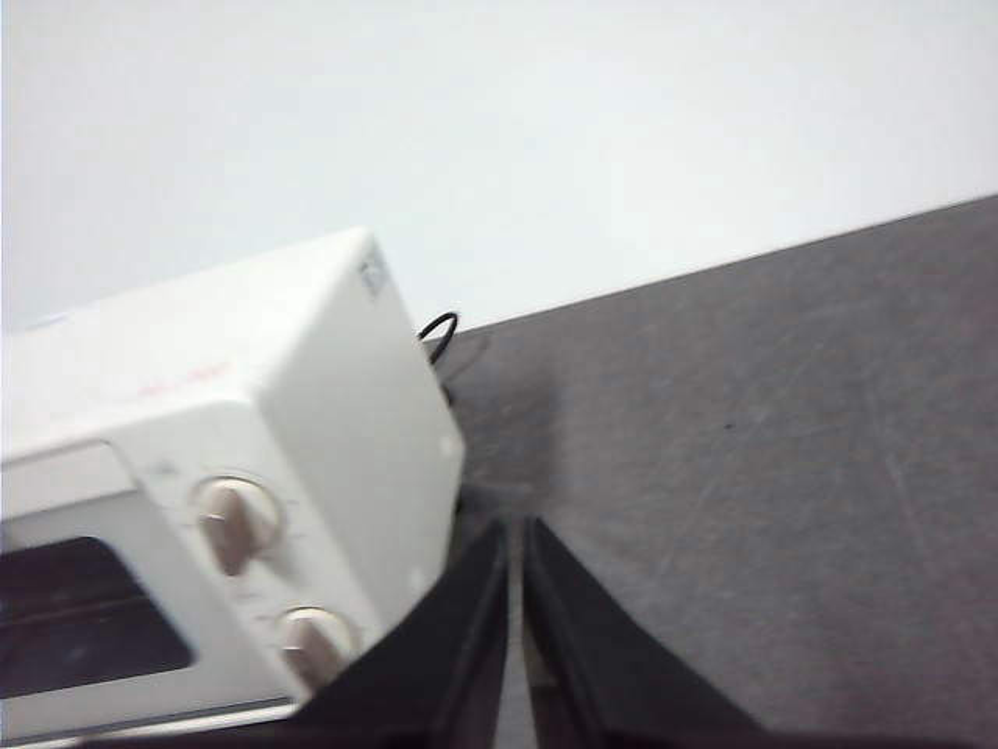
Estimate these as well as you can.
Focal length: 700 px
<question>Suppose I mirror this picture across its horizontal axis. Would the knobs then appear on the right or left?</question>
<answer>Left.</answer>
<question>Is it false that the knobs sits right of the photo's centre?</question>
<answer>Yes.</answer>
